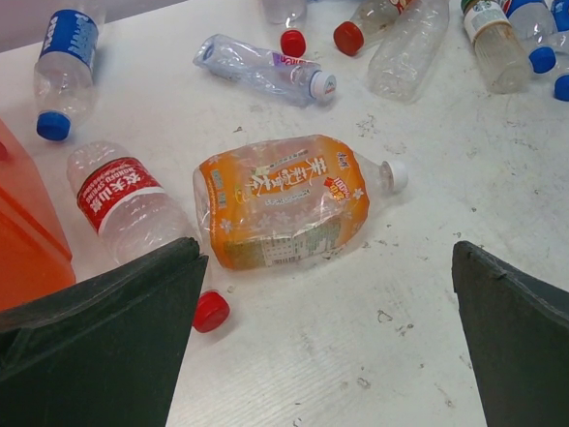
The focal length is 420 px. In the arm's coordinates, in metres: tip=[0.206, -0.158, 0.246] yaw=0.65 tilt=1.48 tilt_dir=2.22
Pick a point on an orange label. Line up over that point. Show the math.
Orange label: at (288, 201)
Where the gripper would land: (320, 381)
Error right in the image ≈ -0.033 m
Error up in the image ≈ 0.135 m
Image right, in the arm's axes = (cos(yaw), sin(yaw)) = (cos(0.65), sin(0.65)) = (0.796, 0.605)
Image up, in the arm's axes = (-sin(yaw), cos(yaw)) = (-0.605, 0.796)
Move = error right · image right + error up · image up = -0.033 · (0.796, 0.605) + 0.135 · (-0.605, 0.796) = (-0.108, 0.087) m
Goal = tip + move = (0.206, -0.158) + (-0.108, 0.087) = (0.098, -0.071) m
Distance to move = √((-0.108)² + 0.087²) = 0.139 m
Already lined up (within 0.02 m)? 0.139 ≥ 0.02, so no
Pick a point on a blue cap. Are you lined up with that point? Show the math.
Blue cap: at (52, 121)
Where the gripper would land: (320, 381)
Error right in the image ≈ -0.300 m
Error up in the image ≈ 0.248 m
Image right, in the arm's axes = (cos(yaw), sin(yaw)) = (cos(0.65), sin(0.65)) = (0.796, 0.605)
Image up, in the arm's axes = (-sin(yaw), cos(yaw)) = (-0.605, 0.796)
Move = error right · image right + error up · image up = -0.300 · (0.796, 0.605) + 0.248 · (-0.605, 0.796) = (-0.389, 0.016) m
Goal = tip + move = (0.206, -0.158) + (-0.389, 0.016) = (-0.183, -0.142) m
Distance to move = √((-0.389)² + 0.016²) = 0.389 m
Lined up (within 0.02 m)? 0.389 ≥ 0.02, so no
